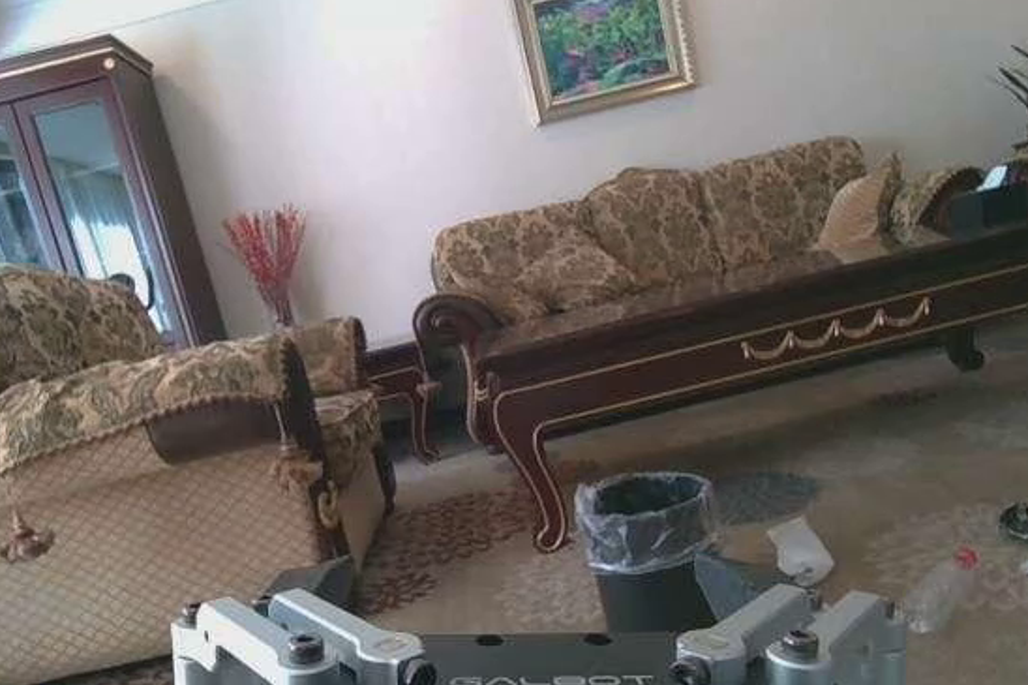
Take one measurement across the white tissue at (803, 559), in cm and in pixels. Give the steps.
Actual size ≈ 11.7 cm
Edge pixels: (781, 526), (818, 582)
Size in pixels = √((818 - 781)² + (582 - 526)²) = 67 px
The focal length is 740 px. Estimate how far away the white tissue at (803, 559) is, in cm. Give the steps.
Distance = focal length · actual size / size in pixels = 740 · 11.7 / 67 = 129.2 cm
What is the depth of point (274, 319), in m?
3.46
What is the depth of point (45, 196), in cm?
318.5
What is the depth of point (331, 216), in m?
3.63
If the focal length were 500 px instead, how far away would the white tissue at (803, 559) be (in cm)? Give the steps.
Distance = focal length · actual size / size in pixels = 500 · 11.7 / 67 = 87.3 cm
